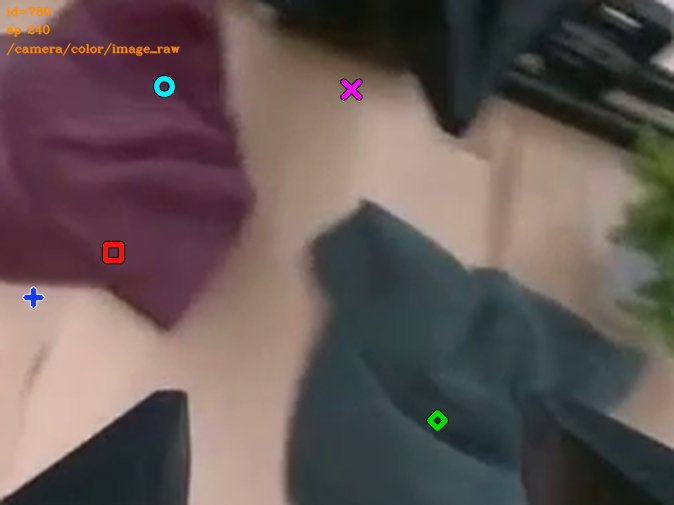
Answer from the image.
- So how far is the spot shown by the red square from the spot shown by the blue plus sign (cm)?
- 4.7 centimeters or so.
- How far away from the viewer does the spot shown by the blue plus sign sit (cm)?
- Maybe 43.3 centimeters.
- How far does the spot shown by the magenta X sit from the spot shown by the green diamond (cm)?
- Best guess: 24.6 centimeters.
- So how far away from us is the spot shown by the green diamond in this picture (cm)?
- Estimated at 44.4 centimeters.
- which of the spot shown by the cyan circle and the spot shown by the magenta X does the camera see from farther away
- The spot shown by the magenta X.
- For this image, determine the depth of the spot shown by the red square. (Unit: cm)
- It's roughly 44.0 centimeters from the lens.
